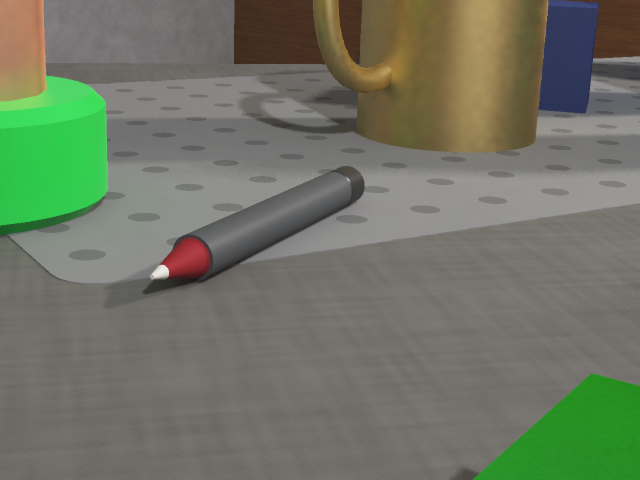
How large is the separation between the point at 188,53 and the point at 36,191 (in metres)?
3.877

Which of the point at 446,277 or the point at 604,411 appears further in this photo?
the point at 446,277

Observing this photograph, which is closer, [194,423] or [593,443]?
[593,443]

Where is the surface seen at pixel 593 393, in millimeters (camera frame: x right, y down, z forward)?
(36, 20, 144)

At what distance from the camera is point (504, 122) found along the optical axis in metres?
0.436

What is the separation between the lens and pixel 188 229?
0.316 m

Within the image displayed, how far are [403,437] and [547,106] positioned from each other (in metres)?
0.372

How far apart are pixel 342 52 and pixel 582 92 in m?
0.167

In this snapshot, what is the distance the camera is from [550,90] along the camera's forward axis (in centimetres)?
53.6

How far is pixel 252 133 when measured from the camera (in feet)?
1.499

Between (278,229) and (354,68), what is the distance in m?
0.144

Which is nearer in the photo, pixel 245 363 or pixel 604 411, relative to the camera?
pixel 604 411

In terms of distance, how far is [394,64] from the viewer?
1.425 ft

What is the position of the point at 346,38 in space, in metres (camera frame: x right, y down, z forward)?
(0.095, -0.720, 3.862)

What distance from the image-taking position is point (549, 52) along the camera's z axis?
532 mm

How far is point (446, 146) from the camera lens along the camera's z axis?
434 mm

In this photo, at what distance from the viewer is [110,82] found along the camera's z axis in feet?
1.899

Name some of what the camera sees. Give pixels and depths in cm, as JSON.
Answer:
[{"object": "marker", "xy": [259, 226], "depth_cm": 28.8}]
